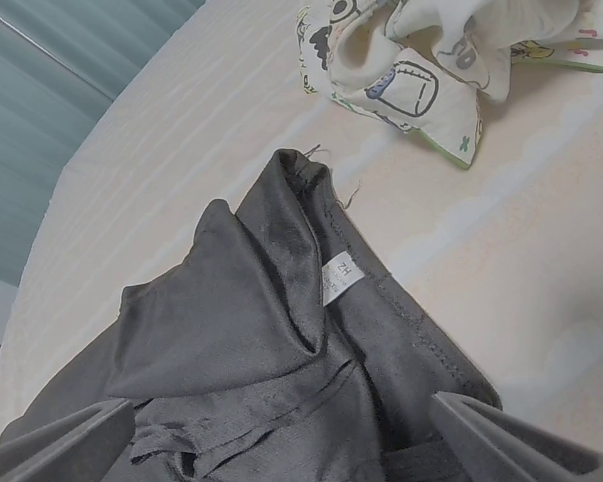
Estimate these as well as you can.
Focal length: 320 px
Prompt: Guess how far the point at (29, 121) is from the lens. Give it in inches. Leave out the unit.
Response: 49.7

Prompt: Guess how far the point at (307, 311) is from the lens. Give it in inches. Leave out the unit.
Response: 6.0

Prompt: Guess how far the point at (333, 455) is from the lens. Give it in inches. Leave out the unit.
Response: 4.4

